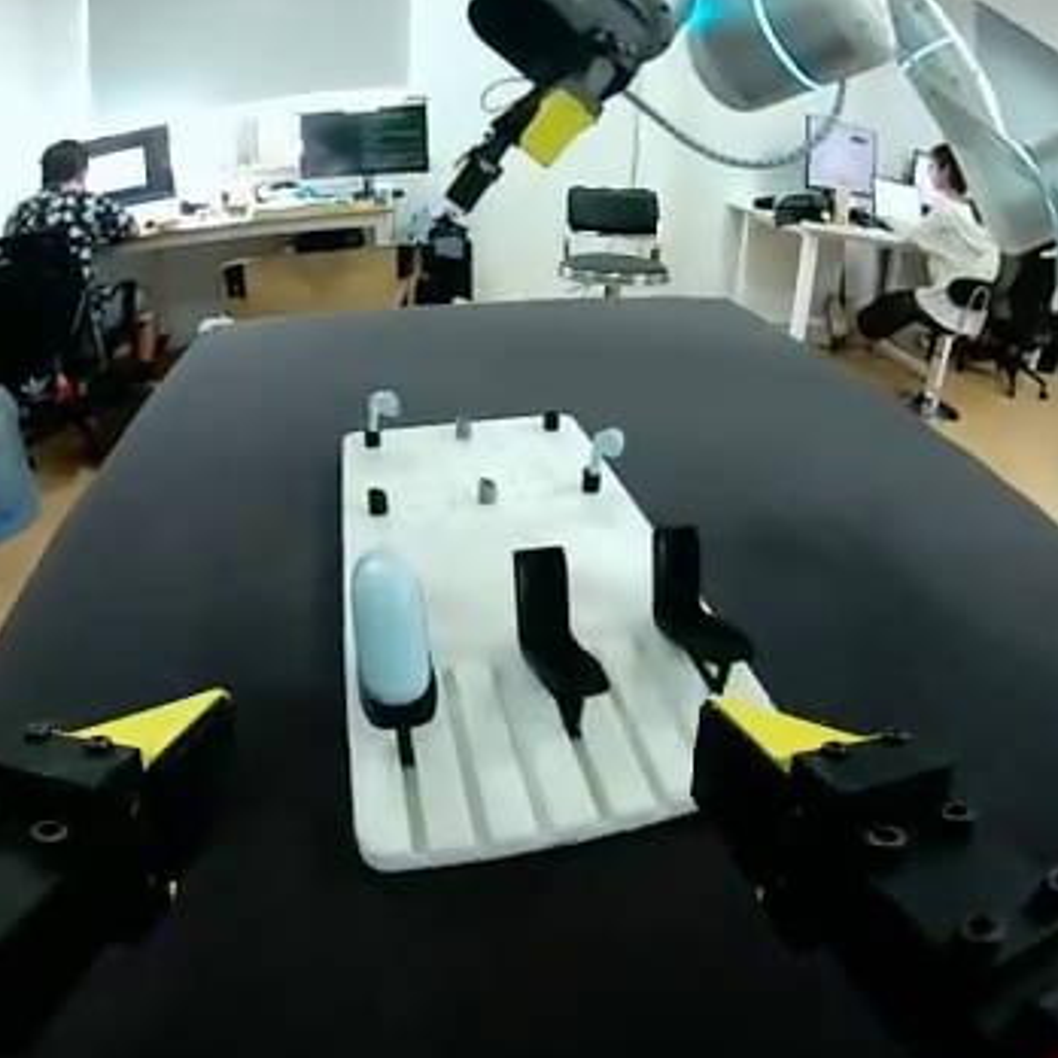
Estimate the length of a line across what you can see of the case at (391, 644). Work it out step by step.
Actual size ≈ 6.1 cm
Endpoints: (382, 547), (400, 732)
Size in pixels = √((400 − 382)² + (732 − 547)²) = 186 px
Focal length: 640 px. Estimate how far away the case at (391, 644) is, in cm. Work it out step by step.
Depth = focal length × actual size ÷ size in pixels = 640 × 6.1 ÷ 186 = 21.0 cm
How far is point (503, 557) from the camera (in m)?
0.31
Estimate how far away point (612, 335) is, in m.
0.64
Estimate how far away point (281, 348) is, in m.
0.63
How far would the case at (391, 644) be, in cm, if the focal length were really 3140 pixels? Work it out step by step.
Depth = focal length × actual size ÷ size in pixels = 3140 × 6.1 ÷ 186 = 103.0 cm
